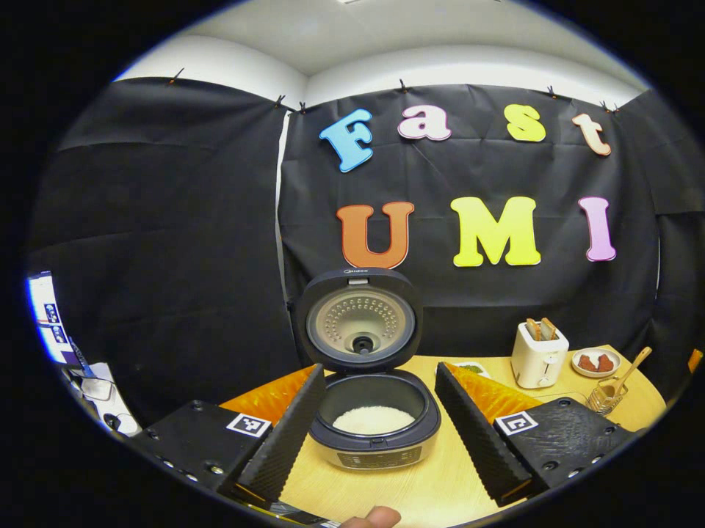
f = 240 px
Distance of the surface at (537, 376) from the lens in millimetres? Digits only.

371

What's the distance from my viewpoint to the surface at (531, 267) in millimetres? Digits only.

647

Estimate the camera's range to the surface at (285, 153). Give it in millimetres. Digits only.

982

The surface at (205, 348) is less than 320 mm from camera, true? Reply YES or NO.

NO.

